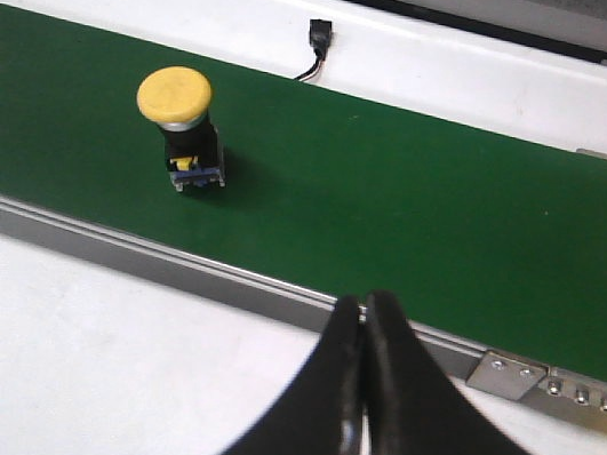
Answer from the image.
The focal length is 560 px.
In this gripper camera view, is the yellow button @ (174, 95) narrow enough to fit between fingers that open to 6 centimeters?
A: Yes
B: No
A
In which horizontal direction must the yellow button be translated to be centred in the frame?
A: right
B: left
A
